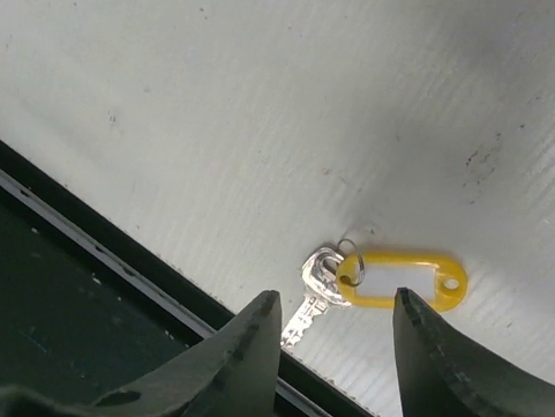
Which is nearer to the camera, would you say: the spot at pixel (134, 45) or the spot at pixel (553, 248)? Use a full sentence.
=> Measured from the camera, the closer of the spot at pixel (134, 45) and the spot at pixel (553, 248) is the spot at pixel (553, 248).
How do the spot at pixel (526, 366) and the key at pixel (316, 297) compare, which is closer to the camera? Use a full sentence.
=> Of the spot at pixel (526, 366) and the key at pixel (316, 297), the shallower in depth is the spot at pixel (526, 366).
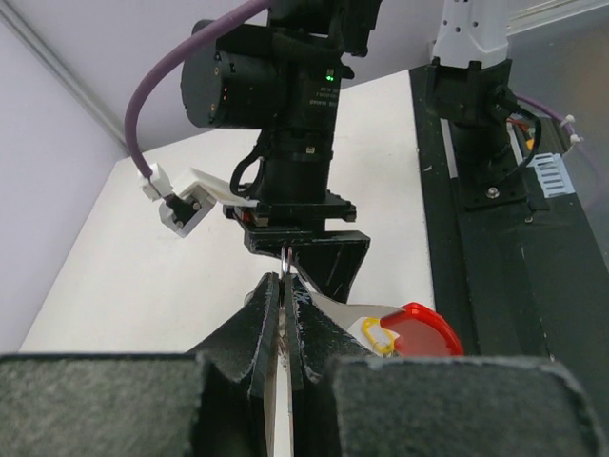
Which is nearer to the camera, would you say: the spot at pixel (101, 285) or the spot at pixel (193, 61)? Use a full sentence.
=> Measured from the camera, the closer of the spot at pixel (101, 285) and the spot at pixel (193, 61) is the spot at pixel (193, 61).
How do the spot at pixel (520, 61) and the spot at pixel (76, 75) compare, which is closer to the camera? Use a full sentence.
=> Of the spot at pixel (520, 61) and the spot at pixel (76, 75), the shallower in depth is the spot at pixel (520, 61).
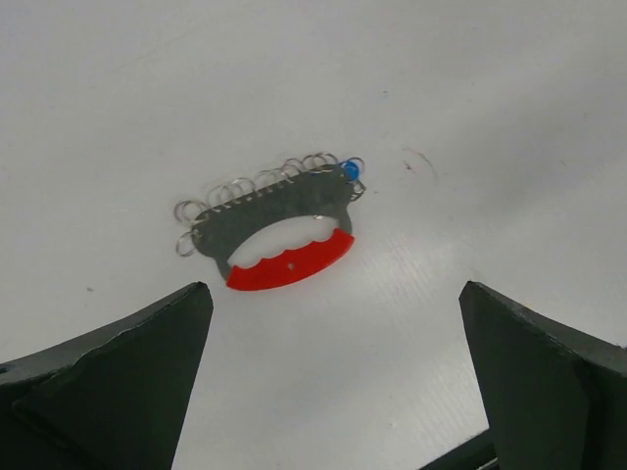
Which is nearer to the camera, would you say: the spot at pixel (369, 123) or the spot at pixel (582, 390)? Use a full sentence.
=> Measured from the camera, the closer of the spot at pixel (369, 123) and the spot at pixel (582, 390) is the spot at pixel (582, 390).
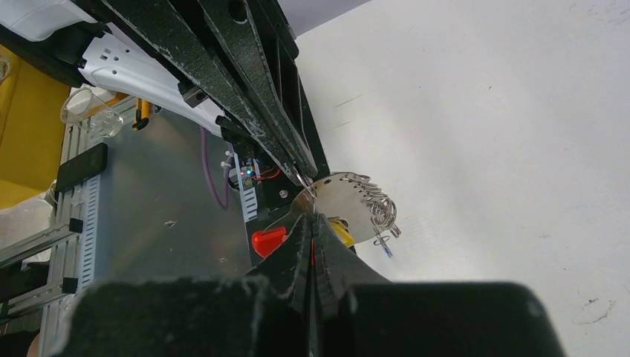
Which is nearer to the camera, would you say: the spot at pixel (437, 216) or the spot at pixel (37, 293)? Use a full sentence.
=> Measured from the camera, the closer of the spot at pixel (437, 216) and the spot at pixel (37, 293) is the spot at pixel (437, 216).
